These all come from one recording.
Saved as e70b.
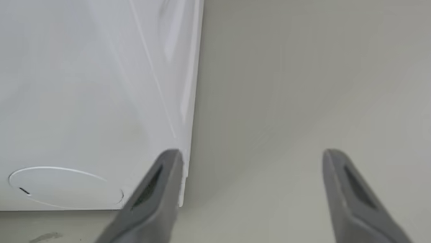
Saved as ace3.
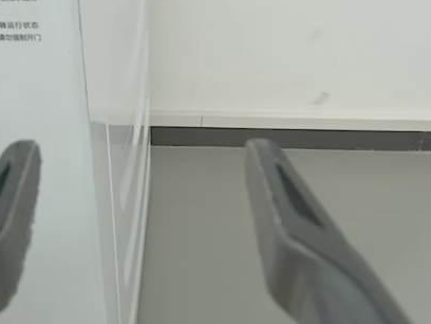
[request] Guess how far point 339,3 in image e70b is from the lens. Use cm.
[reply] 70.2
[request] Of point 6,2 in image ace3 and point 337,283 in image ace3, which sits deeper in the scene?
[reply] point 6,2 in image ace3
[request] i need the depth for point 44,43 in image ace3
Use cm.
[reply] 25.2
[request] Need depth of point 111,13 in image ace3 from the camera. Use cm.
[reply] 35.0
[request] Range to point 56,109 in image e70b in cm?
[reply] 28.4
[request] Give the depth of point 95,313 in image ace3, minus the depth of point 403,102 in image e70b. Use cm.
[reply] -15.8
